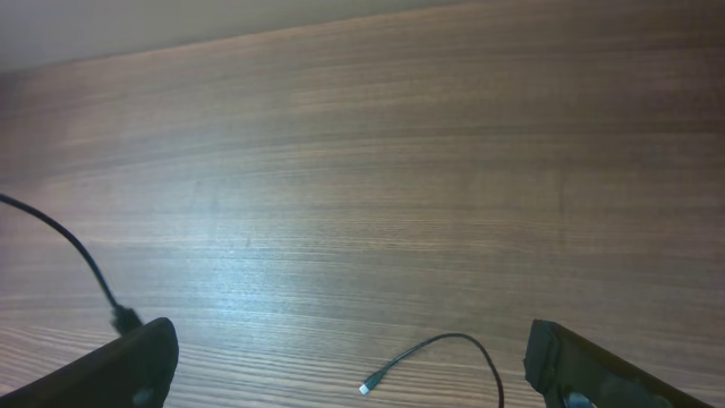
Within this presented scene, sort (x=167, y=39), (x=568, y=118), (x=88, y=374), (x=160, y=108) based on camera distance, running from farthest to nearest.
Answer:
(x=167, y=39), (x=160, y=108), (x=568, y=118), (x=88, y=374)

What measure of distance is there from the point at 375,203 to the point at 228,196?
0.214m

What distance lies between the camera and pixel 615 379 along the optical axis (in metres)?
0.066

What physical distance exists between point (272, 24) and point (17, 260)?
55.9 centimetres

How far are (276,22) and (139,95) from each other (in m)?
0.278

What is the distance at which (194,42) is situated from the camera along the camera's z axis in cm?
66.9

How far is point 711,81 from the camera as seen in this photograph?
16.28 inches

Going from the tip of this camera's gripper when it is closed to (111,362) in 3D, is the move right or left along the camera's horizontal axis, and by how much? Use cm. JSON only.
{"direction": "left", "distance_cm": 4.7}

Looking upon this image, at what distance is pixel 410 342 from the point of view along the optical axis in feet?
1.276

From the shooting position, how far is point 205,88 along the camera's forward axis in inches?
24.19

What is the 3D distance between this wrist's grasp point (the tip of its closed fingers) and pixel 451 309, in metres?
0.322

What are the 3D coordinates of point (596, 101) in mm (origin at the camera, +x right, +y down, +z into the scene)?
(286, -123, 438)

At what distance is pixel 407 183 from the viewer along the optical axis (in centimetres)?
45.9

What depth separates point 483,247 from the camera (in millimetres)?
407

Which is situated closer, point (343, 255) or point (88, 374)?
point (88, 374)

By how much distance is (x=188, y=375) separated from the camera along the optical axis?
0.435 metres

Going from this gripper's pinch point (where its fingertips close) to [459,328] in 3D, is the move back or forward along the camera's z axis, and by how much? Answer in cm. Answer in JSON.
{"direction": "forward", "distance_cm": 28.8}

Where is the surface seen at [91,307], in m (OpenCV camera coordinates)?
(-0.371, 0.145, 0.505)

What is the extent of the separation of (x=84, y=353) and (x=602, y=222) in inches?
25.68

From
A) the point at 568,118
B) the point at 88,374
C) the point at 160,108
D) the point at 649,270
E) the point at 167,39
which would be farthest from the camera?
the point at 167,39

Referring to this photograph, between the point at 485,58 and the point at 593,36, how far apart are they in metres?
0.135

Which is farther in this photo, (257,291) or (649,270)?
(257,291)

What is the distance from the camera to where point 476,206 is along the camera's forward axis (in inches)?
16.78

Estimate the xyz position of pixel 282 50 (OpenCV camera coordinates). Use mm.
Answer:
(-125, -252, 603)

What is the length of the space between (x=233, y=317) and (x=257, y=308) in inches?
1.28

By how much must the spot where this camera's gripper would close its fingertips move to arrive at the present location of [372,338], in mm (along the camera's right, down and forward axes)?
(15, 112, 305)

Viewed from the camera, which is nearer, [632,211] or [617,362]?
[617,362]
